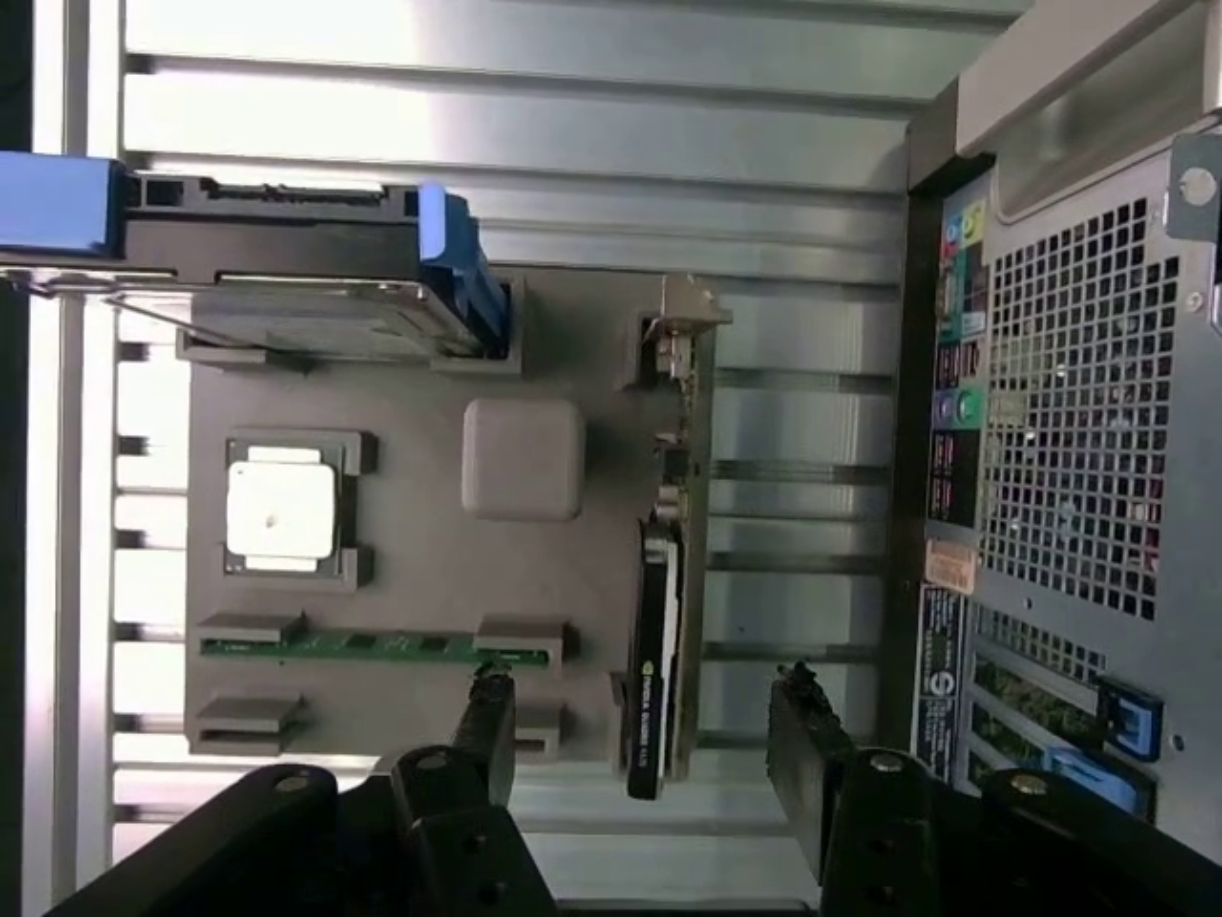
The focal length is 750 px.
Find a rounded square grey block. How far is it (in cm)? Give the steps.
Pixel: (524, 444)
Edges: (463, 459), (583, 459)
Size in pixels = 583 - 463 = 120 px
Physical size ~ 2.9 cm
Distance from the camera = focal length * physical size / size in pixels = 750 * 2.9 / 120 = 18.1 cm
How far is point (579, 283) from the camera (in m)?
0.317
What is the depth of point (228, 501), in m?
0.297
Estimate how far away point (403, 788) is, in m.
0.095
